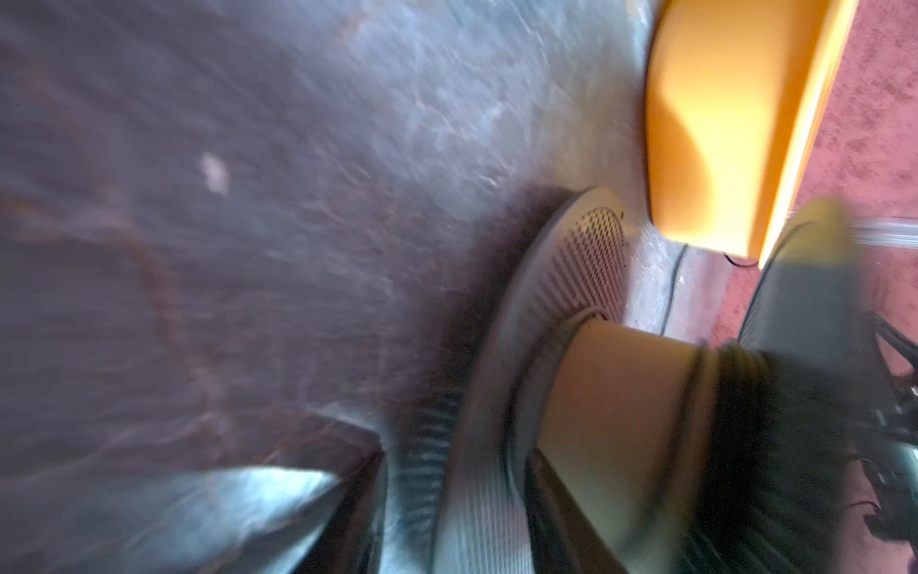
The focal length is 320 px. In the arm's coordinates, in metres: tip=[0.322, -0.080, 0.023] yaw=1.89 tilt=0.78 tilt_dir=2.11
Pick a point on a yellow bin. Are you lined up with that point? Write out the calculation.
Yellow bin: at (744, 58)
Spot straight below the gripper: (415, 438)
Error right in the image ≈ 0.146 m
Error up in the image ≈ 0.121 m
Image right, in the arm's axes = (cos(yaw), sin(yaw)) = (cos(1.89), sin(1.89)) = (-0.314, 0.949)
Image up, in the arm's axes = (-sin(yaw), cos(yaw)) = (-0.949, -0.314)
Move = error right × image right + error up × image up = 0.146 × (-0.314, 0.949) + 0.121 × (-0.949, -0.314) = (-0.161, 0.101) m
New position = tip + move = (0.322, -0.080) + (-0.161, 0.101) = (0.161, 0.021) m
Length of the move = √((-0.161)² + 0.101²) = 0.190 m
Lined up (within 0.02 m)? 0.190 ≥ 0.02, so no
